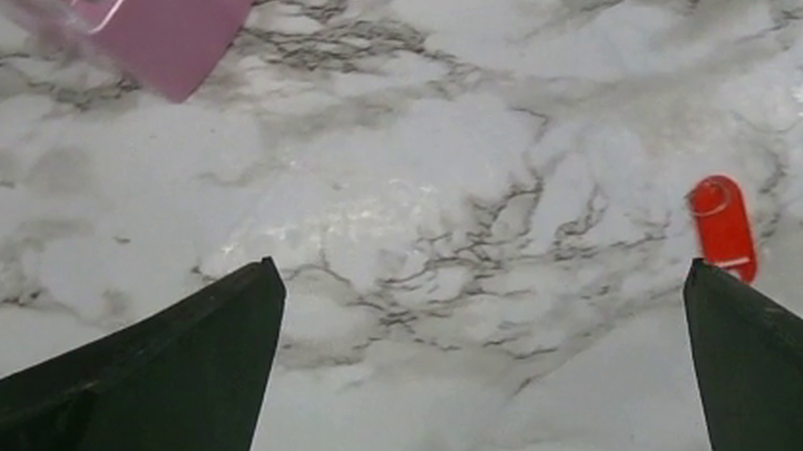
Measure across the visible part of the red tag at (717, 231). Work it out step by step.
Real size ~ 2.1 cm
Edges: (699, 237), (747, 224)
Size in pixels = sqrt((747 - 699)**2 + (237 - 224)**2) = 50 px
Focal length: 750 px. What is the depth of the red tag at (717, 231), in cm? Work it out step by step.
Distance = focal length * real size / size in pixels = 750 * 2.1 / 50 = 31.5 cm
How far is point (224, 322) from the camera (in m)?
0.121
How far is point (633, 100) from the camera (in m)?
0.320
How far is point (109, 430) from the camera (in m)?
0.088
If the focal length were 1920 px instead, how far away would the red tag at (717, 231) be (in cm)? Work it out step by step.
Distance = focal length * real size / size in pixels = 1920 * 2.1 / 50 = 80.6 cm
